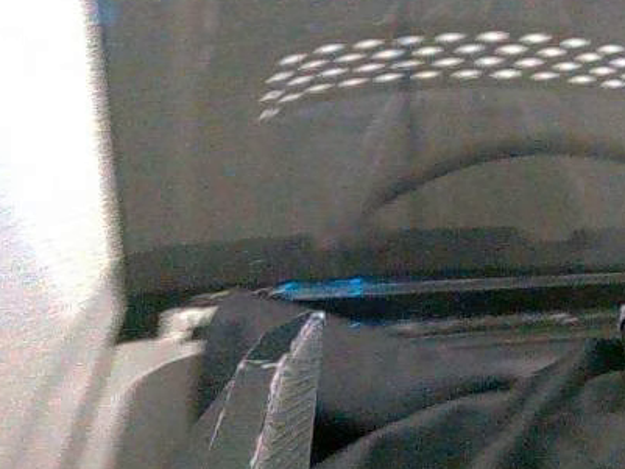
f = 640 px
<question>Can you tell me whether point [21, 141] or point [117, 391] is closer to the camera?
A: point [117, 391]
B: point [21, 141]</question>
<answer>A</answer>
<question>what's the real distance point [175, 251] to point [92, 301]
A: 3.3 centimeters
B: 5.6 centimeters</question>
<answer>B</answer>
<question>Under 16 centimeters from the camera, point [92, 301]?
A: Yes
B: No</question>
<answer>B</answer>
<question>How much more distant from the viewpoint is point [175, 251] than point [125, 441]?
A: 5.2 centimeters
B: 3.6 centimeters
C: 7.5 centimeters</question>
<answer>C</answer>
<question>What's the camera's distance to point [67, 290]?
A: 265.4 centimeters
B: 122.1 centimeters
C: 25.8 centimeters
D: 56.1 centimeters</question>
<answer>D</answer>
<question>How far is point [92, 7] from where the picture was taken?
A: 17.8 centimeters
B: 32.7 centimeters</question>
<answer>B</answer>
